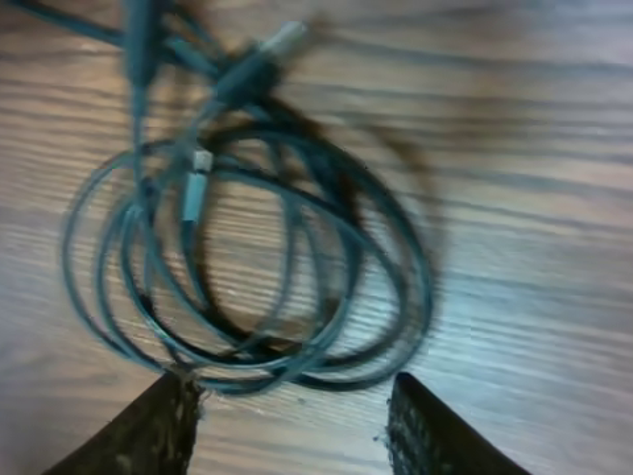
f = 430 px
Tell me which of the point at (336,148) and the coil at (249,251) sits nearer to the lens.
The point at (336,148).
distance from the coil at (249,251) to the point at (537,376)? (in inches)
Roughly 4 in in a straight line.
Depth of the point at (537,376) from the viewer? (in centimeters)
Depth: 15 cm.
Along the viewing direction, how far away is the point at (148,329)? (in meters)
The point at (148,329) sits about 0.20 m away.
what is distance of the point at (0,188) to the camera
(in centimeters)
20 cm from the camera.
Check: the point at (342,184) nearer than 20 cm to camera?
Yep
